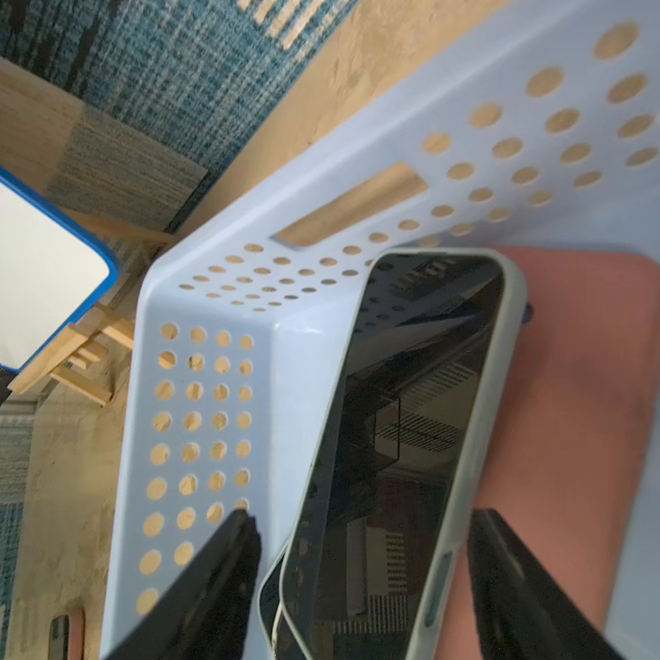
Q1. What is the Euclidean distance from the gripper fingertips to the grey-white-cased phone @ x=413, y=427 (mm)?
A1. 53 millimetres

